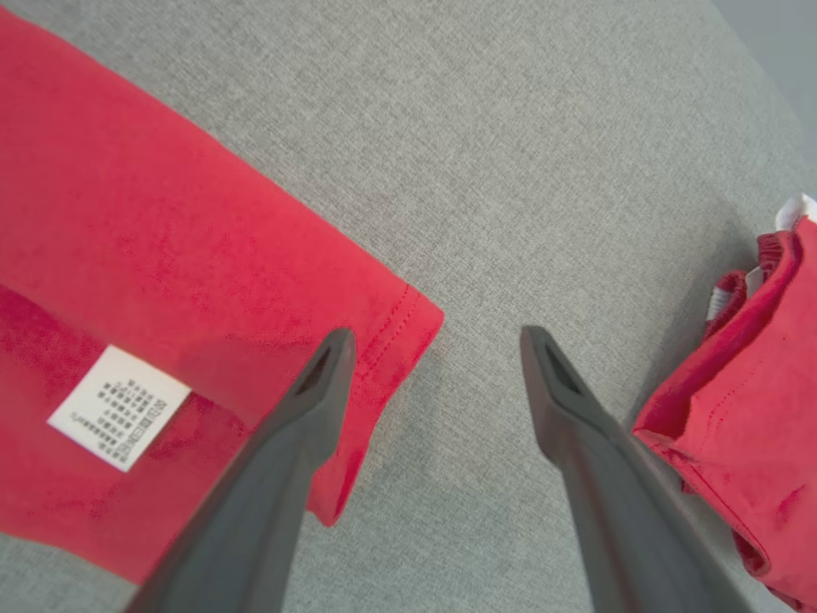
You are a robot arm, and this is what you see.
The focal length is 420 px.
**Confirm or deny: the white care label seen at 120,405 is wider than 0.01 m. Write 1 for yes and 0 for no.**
1

